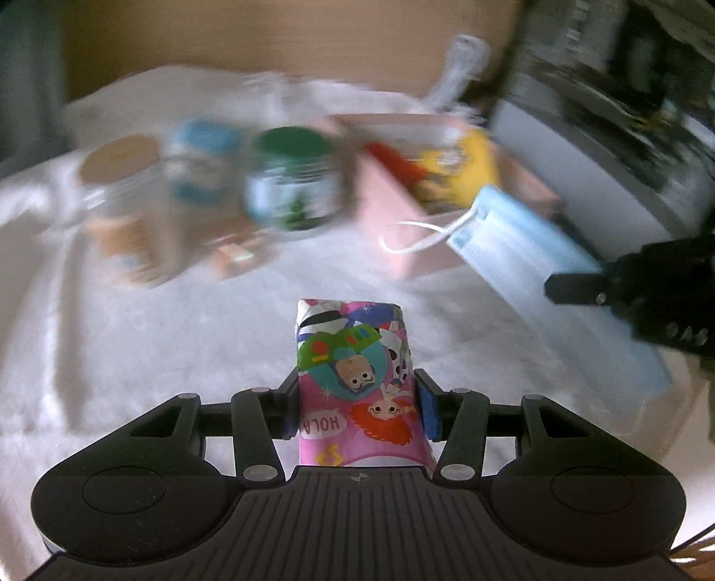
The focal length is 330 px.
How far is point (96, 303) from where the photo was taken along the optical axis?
0.668 ft

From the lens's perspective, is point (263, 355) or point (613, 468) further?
point (263, 355)

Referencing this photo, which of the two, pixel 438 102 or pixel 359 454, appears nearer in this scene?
pixel 359 454

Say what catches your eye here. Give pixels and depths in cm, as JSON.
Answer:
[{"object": "pink box", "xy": [402, 215], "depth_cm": 24.6}, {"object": "pink cartoon-printed tissue pack", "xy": [353, 353], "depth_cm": 13.2}, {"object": "white cloth", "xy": [179, 335], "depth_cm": 20.5}, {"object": "tan-lidded jar", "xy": [121, 197], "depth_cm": 16.3}, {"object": "mask", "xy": [536, 259], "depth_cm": 17.4}]

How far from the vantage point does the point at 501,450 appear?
0.191 meters

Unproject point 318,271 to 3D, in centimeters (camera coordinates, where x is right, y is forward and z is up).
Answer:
(-3.2, 26.6, 1.9)

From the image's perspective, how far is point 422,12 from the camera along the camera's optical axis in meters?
0.333

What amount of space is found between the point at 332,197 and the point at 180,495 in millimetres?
250

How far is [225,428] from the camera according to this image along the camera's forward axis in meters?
0.085

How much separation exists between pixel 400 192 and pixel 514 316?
0.146 m

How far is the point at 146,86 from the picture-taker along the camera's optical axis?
261 mm

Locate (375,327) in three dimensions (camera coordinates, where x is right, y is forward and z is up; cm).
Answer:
(0.7, 14.3, -1.4)

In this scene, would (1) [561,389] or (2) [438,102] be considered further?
(2) [438,102]

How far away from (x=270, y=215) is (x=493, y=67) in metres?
0.445

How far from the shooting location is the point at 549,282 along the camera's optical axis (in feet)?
0.542

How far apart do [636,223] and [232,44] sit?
0.506 meters

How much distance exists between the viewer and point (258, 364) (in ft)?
0.671

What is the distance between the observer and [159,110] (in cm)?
28.0
